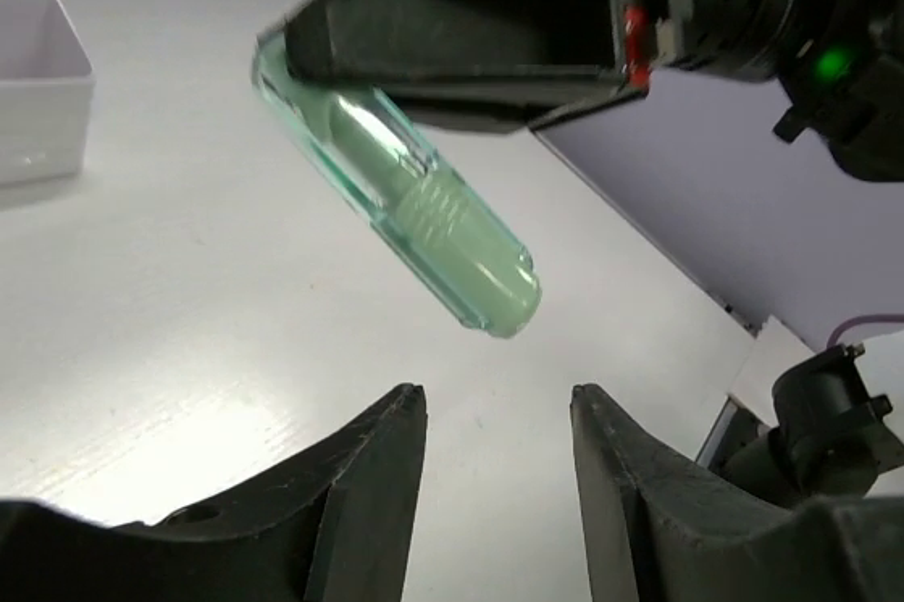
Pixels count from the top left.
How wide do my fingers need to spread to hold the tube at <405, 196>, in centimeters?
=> Approximately 2.3 cm
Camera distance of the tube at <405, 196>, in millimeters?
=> Approximately 145 mm
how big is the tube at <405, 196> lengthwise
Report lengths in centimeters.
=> Approximately 8.7 cm
